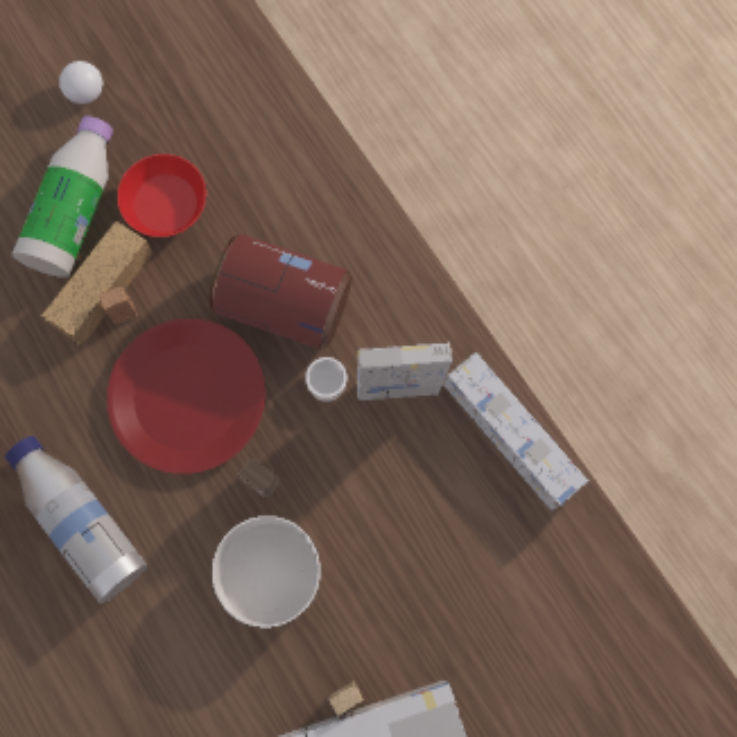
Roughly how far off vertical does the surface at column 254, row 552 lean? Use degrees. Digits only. 90
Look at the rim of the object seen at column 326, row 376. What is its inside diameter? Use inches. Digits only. 1.2
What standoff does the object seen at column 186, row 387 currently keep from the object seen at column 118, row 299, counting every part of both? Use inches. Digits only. 0.8
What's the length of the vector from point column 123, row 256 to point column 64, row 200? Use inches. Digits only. 2.9
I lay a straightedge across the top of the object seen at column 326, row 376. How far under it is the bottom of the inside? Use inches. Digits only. 0.7
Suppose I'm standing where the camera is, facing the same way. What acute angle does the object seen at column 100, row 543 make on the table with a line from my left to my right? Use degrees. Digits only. 49
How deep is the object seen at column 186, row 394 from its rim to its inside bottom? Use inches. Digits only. 0.4
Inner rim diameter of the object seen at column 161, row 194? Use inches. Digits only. 3.1
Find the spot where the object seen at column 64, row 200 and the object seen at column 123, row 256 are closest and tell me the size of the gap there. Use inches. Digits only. 0.3
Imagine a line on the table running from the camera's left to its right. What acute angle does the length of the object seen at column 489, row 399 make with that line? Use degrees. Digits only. 50
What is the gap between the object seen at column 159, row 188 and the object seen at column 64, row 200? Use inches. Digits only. 0.6
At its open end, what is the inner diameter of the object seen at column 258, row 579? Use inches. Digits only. 3.3
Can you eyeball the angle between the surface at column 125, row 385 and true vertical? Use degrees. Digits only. 66
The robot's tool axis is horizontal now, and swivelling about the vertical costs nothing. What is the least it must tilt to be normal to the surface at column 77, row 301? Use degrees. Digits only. 89
